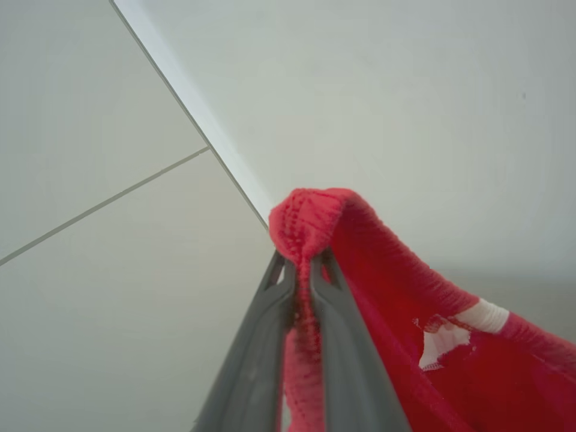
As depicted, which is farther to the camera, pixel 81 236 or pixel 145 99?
pixel 145 99

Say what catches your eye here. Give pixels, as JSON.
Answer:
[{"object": "garment", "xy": [470, 372]}]

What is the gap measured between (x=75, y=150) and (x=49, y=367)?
0.381 metres

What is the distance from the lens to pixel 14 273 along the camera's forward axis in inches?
20.18

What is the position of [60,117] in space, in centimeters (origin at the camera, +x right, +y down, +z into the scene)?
(-40.3, -17.5, 54.3)

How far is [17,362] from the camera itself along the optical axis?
1.665 ft

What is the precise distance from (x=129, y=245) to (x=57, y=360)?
0.741 feet

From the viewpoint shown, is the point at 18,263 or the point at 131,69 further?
the point at 131,69

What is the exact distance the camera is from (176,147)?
0.634 metres

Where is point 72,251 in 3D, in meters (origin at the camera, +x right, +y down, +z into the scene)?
(-0.380, 0.062, 0.547)

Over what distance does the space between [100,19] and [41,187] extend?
33.1cm

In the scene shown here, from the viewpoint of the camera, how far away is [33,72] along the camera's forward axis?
52.3 centimetres

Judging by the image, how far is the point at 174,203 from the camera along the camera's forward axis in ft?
2.047

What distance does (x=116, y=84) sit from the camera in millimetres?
581

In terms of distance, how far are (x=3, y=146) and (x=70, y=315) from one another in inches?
12.09

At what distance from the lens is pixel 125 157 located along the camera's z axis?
1.937ft

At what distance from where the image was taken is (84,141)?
1.837 ft
